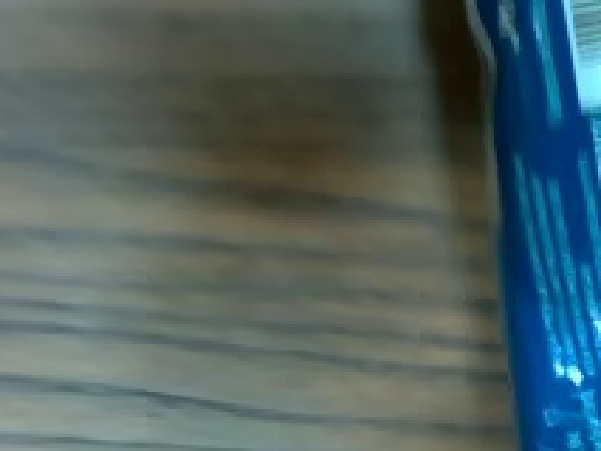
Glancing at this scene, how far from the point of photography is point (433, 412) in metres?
0.152

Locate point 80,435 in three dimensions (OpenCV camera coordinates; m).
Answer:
(-0.034, 0.034, 0.153)

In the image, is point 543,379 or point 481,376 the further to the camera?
point 481,376

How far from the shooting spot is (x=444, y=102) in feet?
0.472

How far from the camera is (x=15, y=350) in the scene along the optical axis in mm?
151

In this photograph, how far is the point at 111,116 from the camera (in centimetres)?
14.4

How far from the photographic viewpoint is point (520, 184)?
4.47 inches

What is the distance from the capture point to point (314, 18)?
0.142m

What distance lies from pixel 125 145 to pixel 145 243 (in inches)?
0.59

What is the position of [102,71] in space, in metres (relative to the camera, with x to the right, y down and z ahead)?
(-0.027, -0.022, 0.143)

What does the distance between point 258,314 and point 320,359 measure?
1.2 centimetres

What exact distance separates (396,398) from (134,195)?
5.2cm

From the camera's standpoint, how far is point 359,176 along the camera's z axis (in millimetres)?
146

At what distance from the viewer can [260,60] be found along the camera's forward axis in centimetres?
14.3

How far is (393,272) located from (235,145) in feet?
0.102

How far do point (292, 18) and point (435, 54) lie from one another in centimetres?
2.2

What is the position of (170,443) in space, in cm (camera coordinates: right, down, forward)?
(-2.0, 3.6, 15.3)

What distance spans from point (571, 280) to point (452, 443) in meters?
0.052

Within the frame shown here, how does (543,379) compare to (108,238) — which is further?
(108,238)

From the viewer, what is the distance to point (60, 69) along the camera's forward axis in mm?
143
